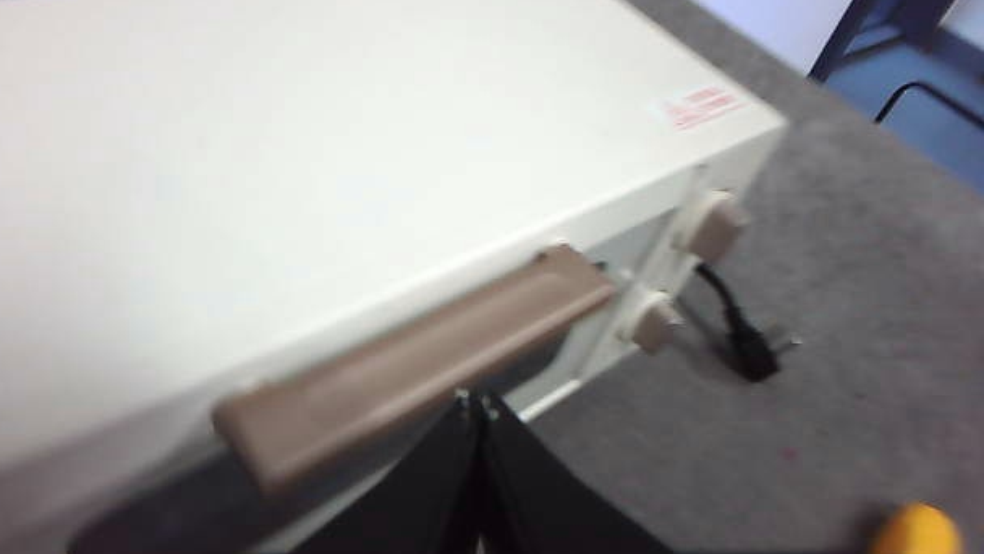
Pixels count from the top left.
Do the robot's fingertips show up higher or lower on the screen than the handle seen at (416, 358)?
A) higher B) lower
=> B
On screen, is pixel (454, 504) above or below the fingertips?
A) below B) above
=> A
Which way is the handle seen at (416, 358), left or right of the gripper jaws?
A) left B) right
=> A
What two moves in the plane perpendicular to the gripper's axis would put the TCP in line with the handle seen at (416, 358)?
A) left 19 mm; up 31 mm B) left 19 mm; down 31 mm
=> B
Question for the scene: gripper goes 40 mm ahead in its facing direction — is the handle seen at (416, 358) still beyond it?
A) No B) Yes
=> B
